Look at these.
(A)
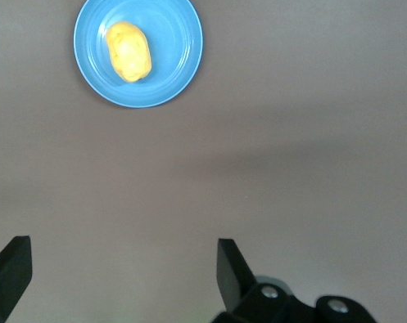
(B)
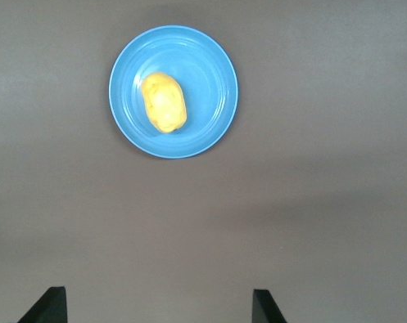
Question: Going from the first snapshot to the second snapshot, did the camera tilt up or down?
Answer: up

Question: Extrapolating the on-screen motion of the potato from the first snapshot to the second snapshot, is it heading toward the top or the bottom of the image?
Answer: the bottom

